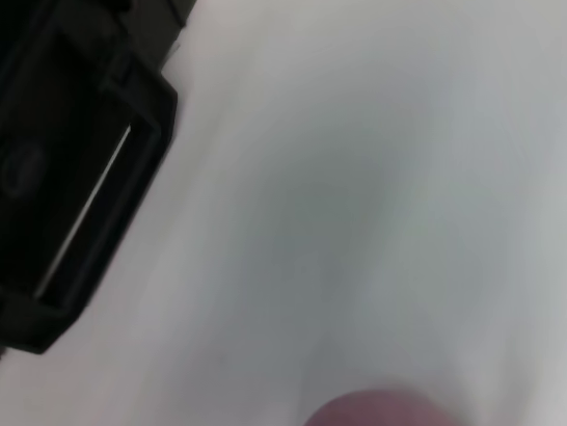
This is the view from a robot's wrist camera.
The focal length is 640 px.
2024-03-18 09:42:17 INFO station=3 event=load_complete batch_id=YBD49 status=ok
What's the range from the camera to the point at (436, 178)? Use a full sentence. In this image, the depth of the point at (436, 178) is roughly 26.7 cm.
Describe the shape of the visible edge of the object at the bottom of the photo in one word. Curved
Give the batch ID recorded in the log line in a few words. YBD49
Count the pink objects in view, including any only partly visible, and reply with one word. One
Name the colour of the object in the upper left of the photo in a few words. Black
